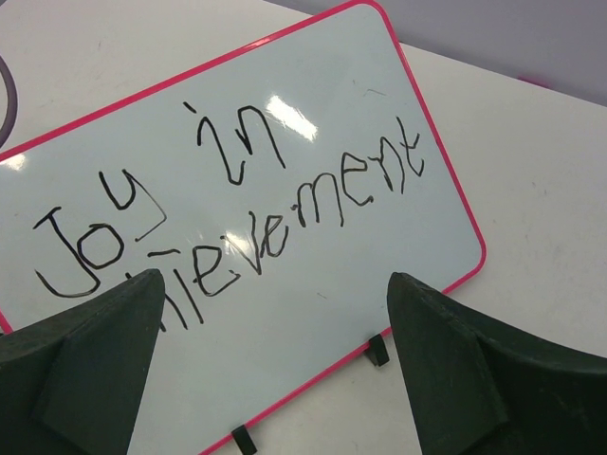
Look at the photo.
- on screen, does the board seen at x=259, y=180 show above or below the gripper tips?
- The board seen at x=259, y=180 appears above the gripper tips in the photo.
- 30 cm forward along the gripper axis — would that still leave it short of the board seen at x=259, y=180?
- No
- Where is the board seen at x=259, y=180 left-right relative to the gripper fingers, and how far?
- 1.7 cm left, roughly.
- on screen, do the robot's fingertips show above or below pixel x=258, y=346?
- In the 2D image, the robot's fingertips are above pixel x=258, y=346.
